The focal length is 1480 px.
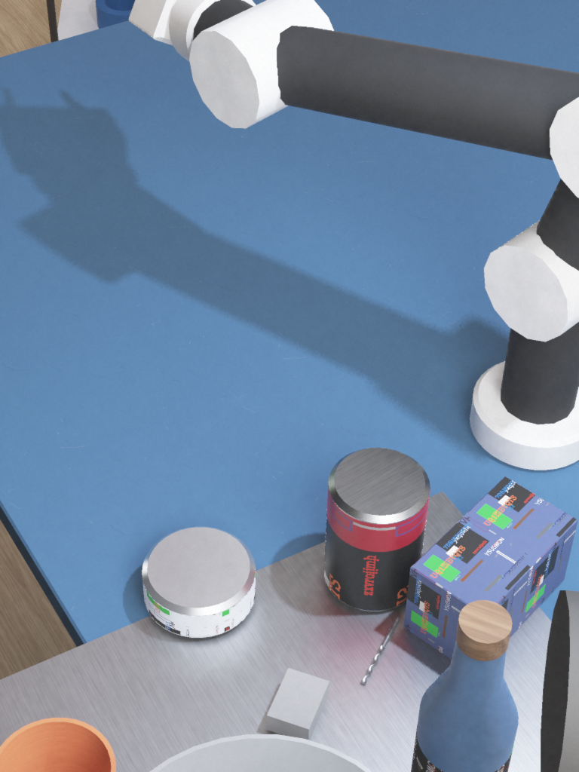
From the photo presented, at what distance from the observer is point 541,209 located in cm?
148.5

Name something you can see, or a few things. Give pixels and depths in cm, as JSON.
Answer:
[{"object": "bottle", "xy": [470, 700], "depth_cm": 85.9}, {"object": "can", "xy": [199, 582], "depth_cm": 109.6}]

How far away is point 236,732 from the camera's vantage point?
1045mm

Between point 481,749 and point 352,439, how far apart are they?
16.50 inches

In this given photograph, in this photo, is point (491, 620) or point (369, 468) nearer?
point (491, 620)

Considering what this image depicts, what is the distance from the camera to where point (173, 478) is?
1218 mm

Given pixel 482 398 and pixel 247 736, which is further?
pixel 482 398

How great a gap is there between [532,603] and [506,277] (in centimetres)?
24.7

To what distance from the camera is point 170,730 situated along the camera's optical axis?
1045mm

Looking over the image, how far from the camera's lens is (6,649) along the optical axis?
2102 mm

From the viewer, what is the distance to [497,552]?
1073mm

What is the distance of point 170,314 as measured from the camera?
1364 millimetres

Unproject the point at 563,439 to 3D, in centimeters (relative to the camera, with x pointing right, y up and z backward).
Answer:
(22.4, -4.4, -120.9)

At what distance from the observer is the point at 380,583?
1094 mm

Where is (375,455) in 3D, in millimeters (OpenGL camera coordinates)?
(63, -51, -1088)

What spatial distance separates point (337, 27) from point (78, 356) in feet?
2.024

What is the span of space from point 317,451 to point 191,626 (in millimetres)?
218

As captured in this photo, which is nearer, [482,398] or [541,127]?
[541,127]
